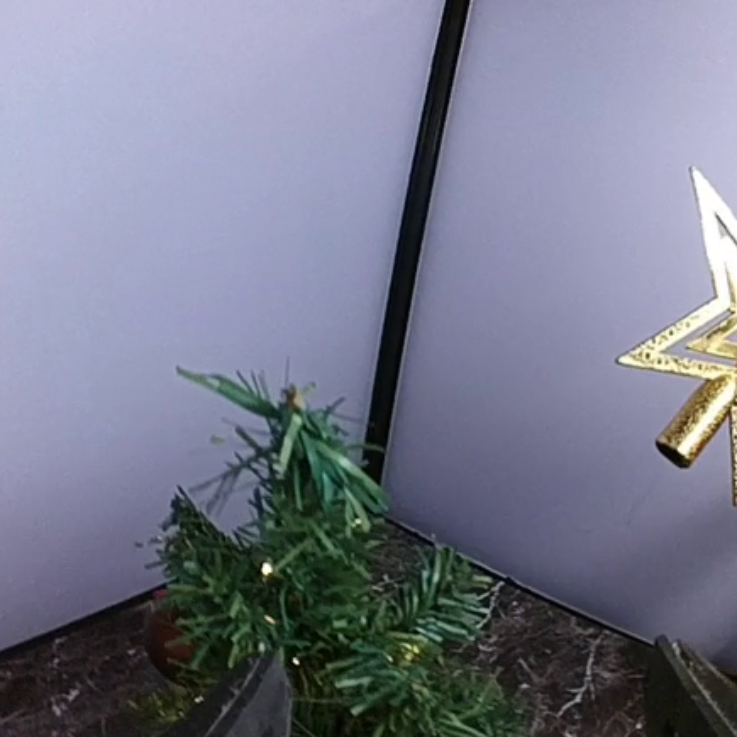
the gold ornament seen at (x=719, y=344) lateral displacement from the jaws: Right: 6.8 centimetres.
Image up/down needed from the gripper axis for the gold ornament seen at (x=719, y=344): Up.
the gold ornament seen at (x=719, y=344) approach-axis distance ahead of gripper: 7.3 centimetres.
